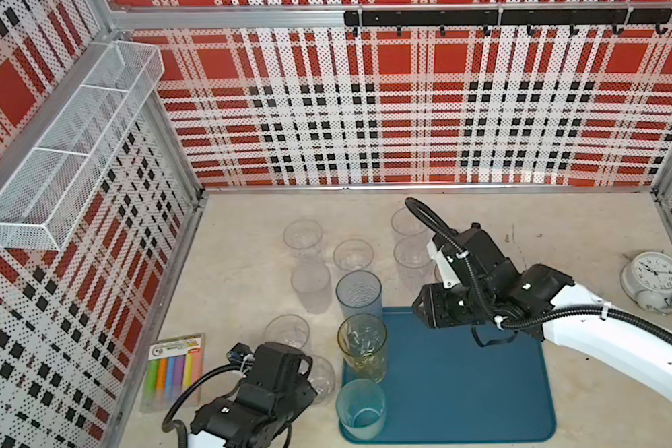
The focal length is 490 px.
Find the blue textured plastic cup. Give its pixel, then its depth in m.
(358, 291), 0.942 m
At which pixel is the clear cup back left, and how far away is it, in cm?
(351, 254), 108.1 cm
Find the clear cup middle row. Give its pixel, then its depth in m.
(353, 254), 1.082 m
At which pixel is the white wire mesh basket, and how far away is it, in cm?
(47, 195), 70.7 cm
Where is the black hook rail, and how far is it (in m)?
(487, 19), 0.896 m
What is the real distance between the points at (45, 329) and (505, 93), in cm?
95.8
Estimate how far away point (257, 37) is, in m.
0.963
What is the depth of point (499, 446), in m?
0.840
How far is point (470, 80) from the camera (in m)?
1.052
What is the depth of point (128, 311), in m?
1.001
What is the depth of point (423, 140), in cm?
118.6
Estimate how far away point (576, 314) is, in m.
0.540
